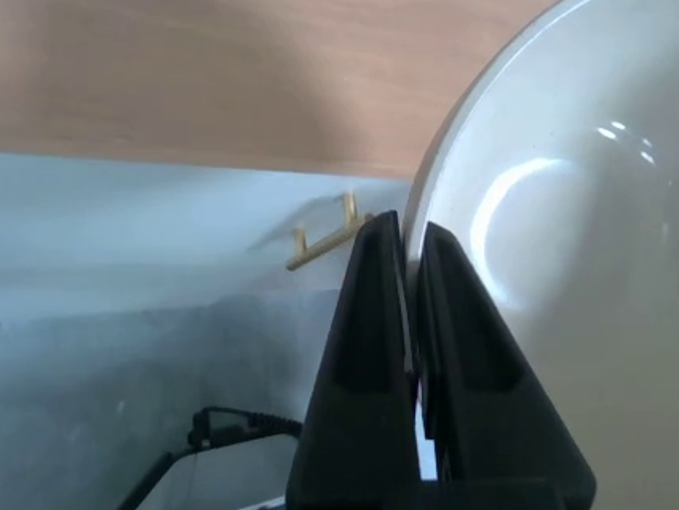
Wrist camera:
Please identify which of the spot at (x=261, y=400) and the spot at (x=64, y=11) is nearest the camera. spot at (x=64, y=11)
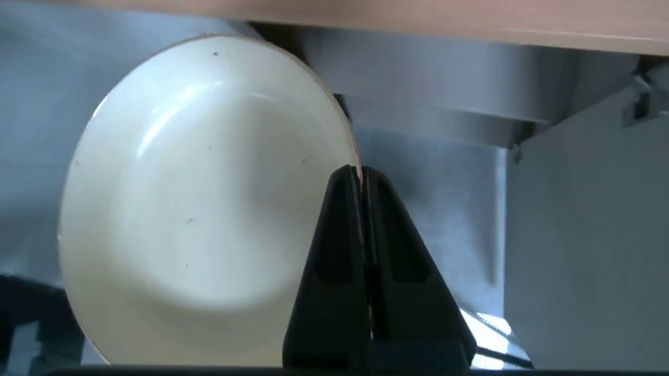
Please identify which of the spot at (x=393, y=60) and the spot at (x=301, y=108) is nearest the camera. spot at (x=301, y=108)
